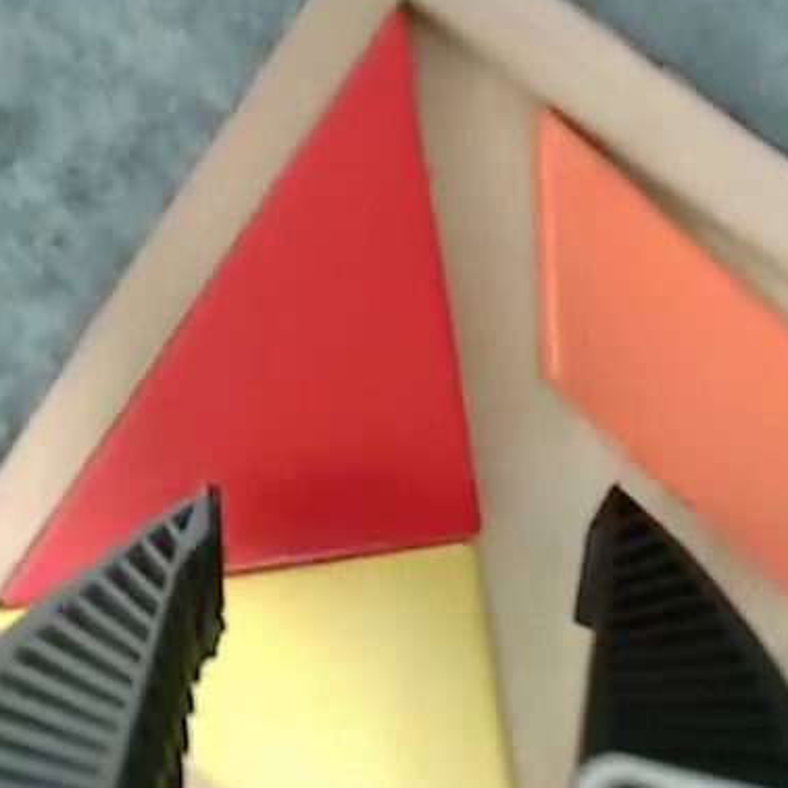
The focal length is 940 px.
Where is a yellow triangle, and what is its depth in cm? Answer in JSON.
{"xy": [361, 695], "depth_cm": 12.9}
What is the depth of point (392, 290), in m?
0.12
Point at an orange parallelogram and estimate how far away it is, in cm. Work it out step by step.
Pixel: (684, 370)
Edge pixels: (613, 438), (745, 288)
Apparent span = √((745 - 613)² + (438 - 288)²) = 200 px
Real span ≈ 2.5 cm
Distance from the camera = focal length · real span / apparent span = 940 · 2.5 / 200 = 11.8 cm
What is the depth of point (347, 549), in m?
0.13
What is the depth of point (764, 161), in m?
0.12
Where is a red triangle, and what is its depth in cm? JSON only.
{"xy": [290, 359], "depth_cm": 12.3}
